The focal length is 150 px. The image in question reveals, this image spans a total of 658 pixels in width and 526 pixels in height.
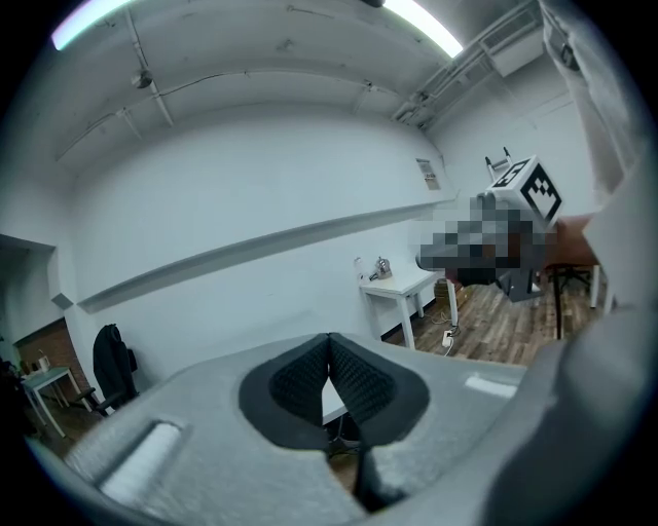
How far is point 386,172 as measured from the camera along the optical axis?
5.759 feet

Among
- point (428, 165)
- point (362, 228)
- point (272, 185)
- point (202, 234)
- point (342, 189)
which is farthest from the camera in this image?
point (428, 165)

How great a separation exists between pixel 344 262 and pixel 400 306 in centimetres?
70.9

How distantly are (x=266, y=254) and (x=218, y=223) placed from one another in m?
0.494

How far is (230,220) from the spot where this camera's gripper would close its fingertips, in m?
1.366

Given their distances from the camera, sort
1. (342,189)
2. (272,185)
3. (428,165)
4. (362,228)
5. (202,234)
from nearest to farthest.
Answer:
(202,234), (272,185), (342,189), (362,228), (428,165)

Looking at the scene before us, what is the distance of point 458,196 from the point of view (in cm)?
230.6

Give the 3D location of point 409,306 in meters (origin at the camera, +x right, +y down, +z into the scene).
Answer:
(1.068, 0.605, 1.863)

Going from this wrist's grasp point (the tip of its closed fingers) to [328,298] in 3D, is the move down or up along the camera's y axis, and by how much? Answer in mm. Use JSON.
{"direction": "down", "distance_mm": 321}

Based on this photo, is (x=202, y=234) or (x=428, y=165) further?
(x=428, y=165)

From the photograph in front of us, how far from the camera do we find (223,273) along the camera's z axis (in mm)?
1224

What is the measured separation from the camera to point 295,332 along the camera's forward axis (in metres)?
0.992

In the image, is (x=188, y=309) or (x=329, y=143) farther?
(x=329, y=143)

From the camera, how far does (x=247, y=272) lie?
4.246 feet

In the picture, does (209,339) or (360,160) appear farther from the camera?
(360,160)

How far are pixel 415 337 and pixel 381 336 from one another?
39.3cm

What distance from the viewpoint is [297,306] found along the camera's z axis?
1.408 meters

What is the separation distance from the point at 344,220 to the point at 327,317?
1.040 meters

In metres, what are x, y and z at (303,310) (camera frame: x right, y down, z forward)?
(-0.234, 0.476, 1.424)

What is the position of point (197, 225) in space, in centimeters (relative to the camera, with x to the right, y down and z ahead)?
(-107.3, -29.1, 104.0)

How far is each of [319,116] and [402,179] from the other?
1.355 m

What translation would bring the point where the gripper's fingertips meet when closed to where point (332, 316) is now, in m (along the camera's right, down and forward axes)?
(0.033, 0.514, 1.399)

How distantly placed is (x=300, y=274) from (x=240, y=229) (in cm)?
66.8

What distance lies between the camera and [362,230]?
5.619ft

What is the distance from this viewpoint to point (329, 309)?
1.505m

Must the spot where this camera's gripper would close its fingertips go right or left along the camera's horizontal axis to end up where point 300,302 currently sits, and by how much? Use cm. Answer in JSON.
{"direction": "left", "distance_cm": 27.0}

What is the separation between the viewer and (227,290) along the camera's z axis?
1.222 meters
